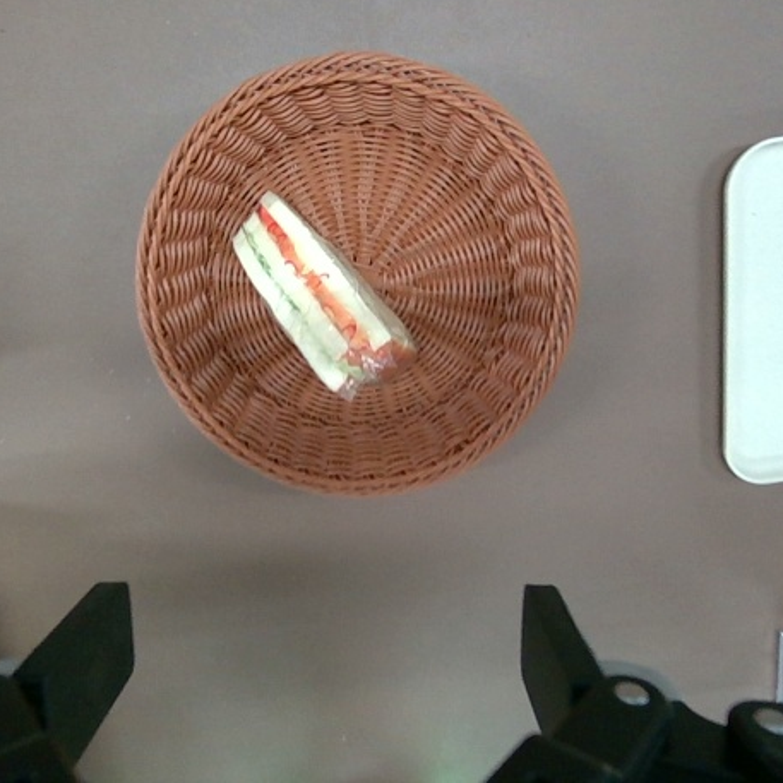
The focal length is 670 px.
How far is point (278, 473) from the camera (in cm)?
47.5
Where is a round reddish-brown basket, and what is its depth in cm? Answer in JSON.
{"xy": [394, 156], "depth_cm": 45.2}
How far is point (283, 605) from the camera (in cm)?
57.0
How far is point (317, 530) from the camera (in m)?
0.55
